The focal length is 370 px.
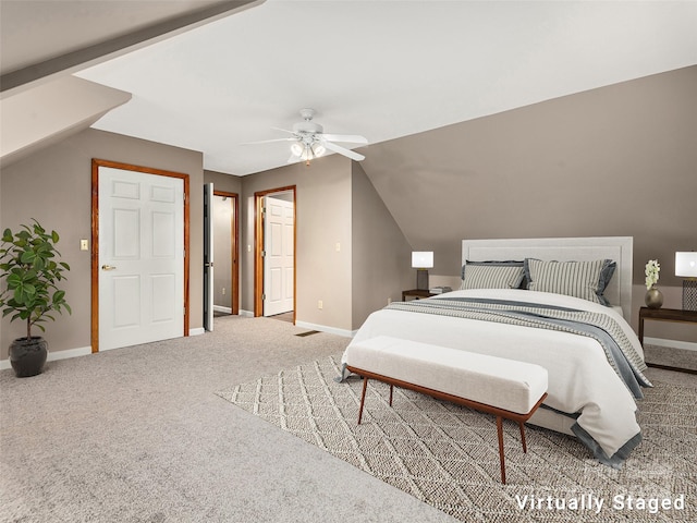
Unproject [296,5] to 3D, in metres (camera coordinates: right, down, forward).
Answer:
(-0.28, -1.36, 1.99)

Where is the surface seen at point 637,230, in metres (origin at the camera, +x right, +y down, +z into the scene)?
(3.06, -0.33, 3.94)

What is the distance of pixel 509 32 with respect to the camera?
2.21 meters

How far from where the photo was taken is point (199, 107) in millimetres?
3375

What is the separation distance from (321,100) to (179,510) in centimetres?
298

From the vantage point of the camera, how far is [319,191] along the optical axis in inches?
206

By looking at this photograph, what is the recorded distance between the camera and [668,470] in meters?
1.90

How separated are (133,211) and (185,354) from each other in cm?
179

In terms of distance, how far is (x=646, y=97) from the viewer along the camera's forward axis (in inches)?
118

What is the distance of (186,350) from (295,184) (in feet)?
8.99

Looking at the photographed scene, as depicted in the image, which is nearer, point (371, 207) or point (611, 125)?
point (611, 125)

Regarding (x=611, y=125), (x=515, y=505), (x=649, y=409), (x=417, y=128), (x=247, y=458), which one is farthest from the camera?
(x=417, y=128)

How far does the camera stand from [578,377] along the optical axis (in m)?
2.11

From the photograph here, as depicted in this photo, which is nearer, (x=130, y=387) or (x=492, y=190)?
(x=130, y=387)

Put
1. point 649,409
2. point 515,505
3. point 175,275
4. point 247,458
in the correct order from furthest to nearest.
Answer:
point 175,275 → point 649,409 → point 247,458 → point 515,505

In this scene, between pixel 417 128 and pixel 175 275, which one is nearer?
pixel 417 128

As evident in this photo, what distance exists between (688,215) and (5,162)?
629 centimetres

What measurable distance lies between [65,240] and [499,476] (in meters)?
4.39

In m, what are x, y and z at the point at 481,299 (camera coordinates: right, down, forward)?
(1.25, 0.35, 3.48)

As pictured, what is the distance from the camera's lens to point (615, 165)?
3.57 metres

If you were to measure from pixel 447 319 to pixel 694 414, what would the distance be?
5.75 feet

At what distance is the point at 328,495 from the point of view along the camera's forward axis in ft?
5.69

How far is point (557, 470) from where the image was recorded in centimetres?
191
